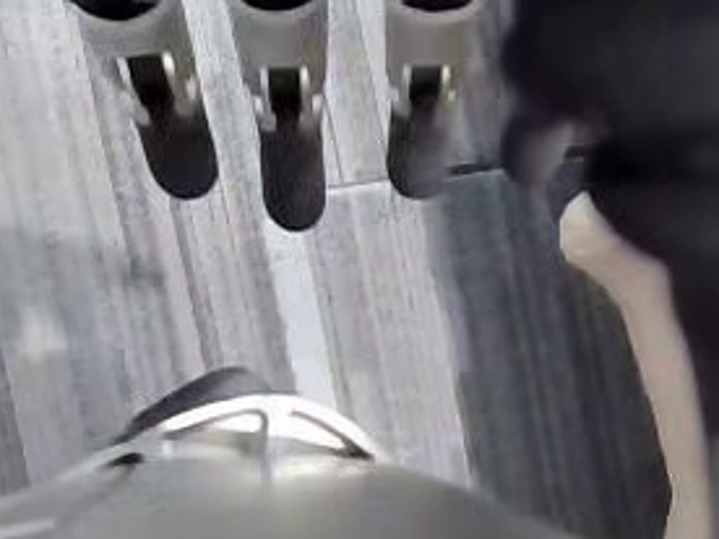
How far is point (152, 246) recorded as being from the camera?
0.541 m

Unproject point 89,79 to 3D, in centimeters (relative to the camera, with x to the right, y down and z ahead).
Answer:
(-18.4, -12.9, 55.0)

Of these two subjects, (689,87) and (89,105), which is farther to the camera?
(89,105)

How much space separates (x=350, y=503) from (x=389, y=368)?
478 mm

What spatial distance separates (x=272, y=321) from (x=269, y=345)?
17mm

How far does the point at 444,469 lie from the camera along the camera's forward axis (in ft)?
1.879

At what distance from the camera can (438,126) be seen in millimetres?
176

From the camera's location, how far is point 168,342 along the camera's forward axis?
20.97 inches

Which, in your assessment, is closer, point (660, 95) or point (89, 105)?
point (660, 95)

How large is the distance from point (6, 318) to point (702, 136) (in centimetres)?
51.5

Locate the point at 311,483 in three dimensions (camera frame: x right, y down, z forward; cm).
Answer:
(-0.7, 3.2, 11.4)

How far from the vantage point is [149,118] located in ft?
0.519

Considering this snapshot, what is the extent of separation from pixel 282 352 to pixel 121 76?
0.417 metres

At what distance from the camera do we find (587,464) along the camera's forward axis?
612 millimetres

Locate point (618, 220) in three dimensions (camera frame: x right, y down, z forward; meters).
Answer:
(0.023, -0.004, 0.072)

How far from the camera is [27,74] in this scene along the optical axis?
0.537 meters

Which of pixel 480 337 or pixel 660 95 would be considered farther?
pixel 480 337

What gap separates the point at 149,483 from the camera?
136 mm

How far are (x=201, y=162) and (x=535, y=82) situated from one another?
11.9 centimetres

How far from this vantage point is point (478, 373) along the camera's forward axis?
1.955ft

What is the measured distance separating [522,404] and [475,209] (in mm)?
156
